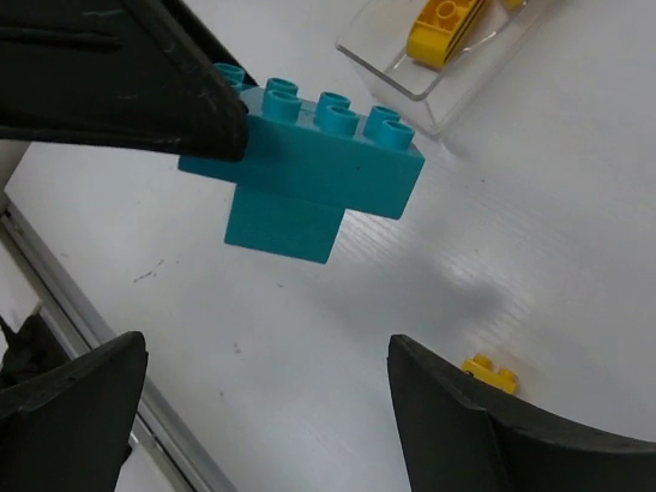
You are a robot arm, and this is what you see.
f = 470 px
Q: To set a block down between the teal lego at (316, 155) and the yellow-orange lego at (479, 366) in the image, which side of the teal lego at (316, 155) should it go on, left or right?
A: right
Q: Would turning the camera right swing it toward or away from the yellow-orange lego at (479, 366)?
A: toward
